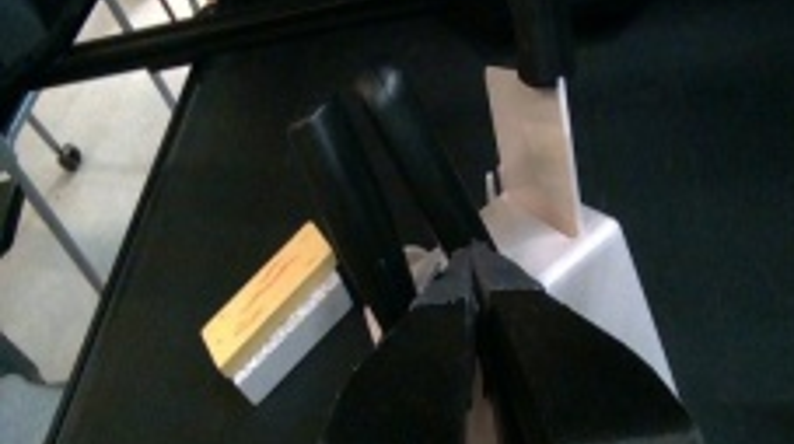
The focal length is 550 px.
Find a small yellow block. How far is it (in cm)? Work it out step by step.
Pixel: (239, 330)
Edges: (250, 281), (284, 316)
Size in the image = √((284 − 250)² + (316 − 281)²) = 49 px
True size ≈ 2.3 cm
Depth = focal length × true size / size in the image = 550 × 2.3 / 49 = 25.8 cm
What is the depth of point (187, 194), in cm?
38.5
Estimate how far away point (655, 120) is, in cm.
31.8
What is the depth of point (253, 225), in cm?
35.6
